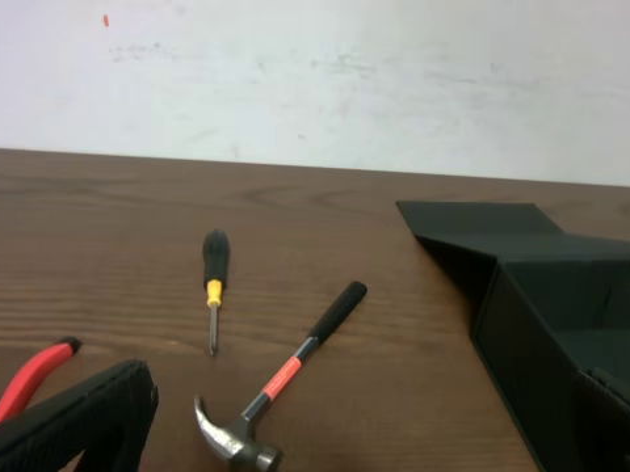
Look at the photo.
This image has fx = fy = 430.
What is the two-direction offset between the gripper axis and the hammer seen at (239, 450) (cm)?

6.9 left, 14.0 down

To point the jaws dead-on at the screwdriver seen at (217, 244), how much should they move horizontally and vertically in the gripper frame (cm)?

13.9 left, 11.1 down

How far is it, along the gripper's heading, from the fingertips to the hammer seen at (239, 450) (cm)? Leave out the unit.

9.0

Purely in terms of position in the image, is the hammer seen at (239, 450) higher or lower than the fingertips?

lower

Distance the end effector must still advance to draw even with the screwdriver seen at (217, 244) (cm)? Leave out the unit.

28.6

